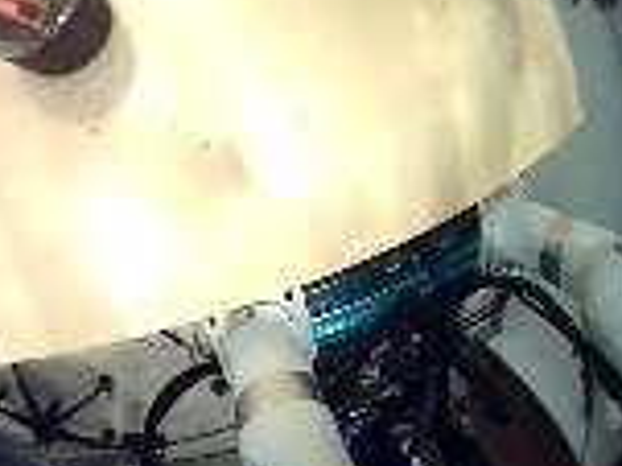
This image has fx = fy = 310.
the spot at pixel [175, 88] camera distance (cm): 27
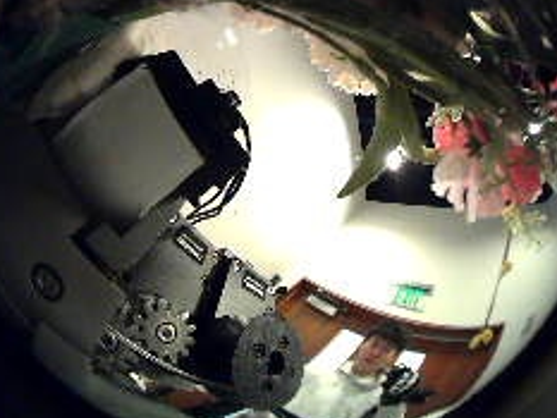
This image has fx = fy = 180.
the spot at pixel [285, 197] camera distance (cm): 153
